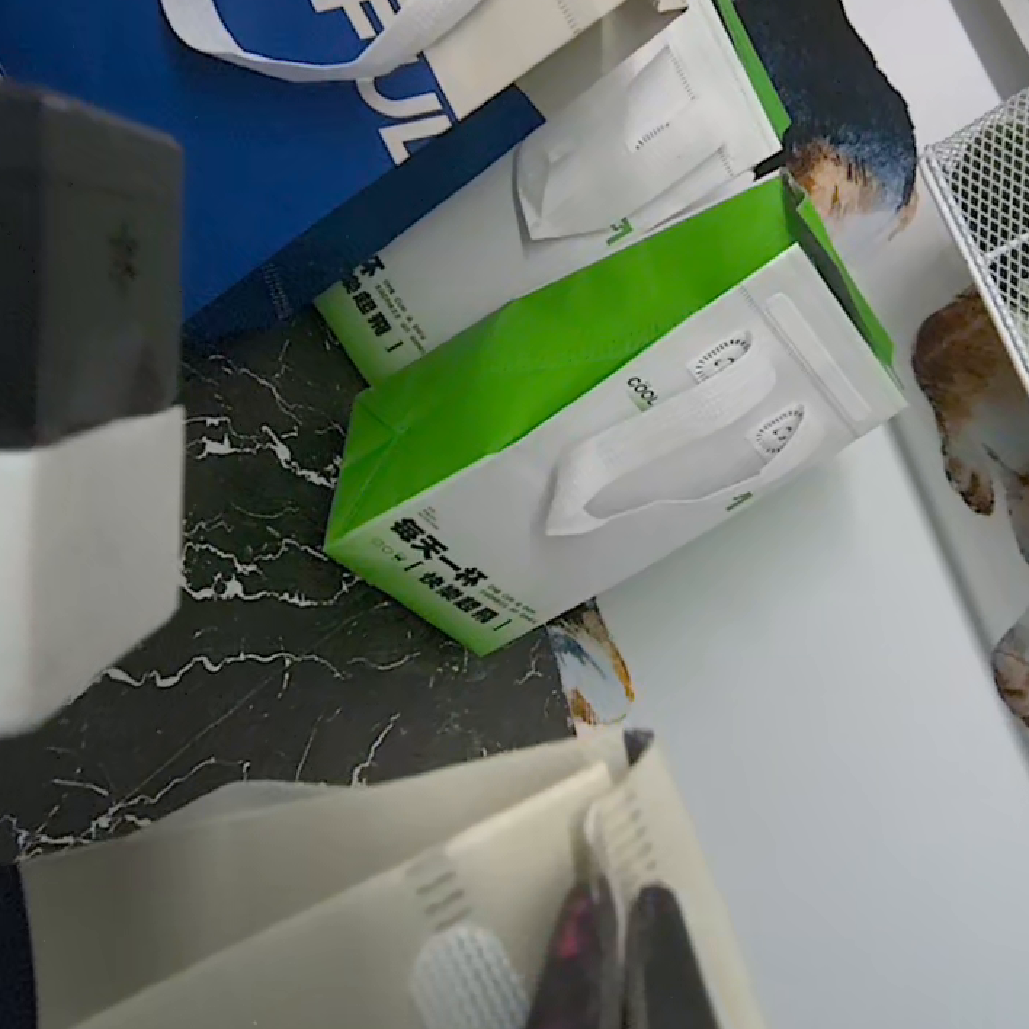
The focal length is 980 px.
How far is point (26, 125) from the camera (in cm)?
6.8
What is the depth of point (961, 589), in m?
0.54
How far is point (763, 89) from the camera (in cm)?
50.2
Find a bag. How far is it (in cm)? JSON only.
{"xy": [664, 382], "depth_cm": 41.4}
